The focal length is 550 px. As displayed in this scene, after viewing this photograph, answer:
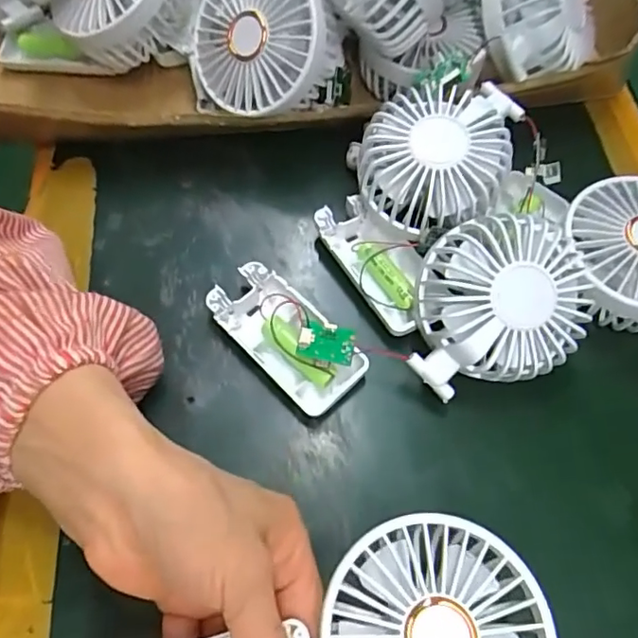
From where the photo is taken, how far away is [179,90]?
1.367 feet

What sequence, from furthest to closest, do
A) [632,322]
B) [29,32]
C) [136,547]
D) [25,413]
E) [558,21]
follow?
[29,32], [558,21], [632,322], [25,413], [136,547]

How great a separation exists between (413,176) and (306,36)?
101mm

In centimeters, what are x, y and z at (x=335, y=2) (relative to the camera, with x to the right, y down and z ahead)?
(1.0, -18.2, 31.7)

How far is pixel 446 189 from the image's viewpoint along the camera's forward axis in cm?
30.9

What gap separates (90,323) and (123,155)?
6.84 inches

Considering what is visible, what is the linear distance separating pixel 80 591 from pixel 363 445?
15.3cm

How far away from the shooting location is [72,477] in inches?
8.19

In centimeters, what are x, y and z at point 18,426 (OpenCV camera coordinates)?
(-12.2, 4.4, 22.4)

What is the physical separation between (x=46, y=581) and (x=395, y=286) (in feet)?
0.75

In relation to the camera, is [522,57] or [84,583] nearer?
[84,583]

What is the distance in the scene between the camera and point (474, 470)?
293mm

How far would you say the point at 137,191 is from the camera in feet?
1.19

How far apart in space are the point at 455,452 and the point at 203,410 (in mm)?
137

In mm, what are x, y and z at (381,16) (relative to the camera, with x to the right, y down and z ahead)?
(35, -169, 309)

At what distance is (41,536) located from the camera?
0.868 feet

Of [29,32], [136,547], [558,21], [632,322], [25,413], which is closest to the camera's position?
[136,547]

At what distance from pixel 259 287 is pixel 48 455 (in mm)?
147

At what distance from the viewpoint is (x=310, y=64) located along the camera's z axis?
0.32m

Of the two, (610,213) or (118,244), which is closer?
(610,213)

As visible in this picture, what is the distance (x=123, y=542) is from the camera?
0.20m

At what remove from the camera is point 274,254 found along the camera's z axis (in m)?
0.34
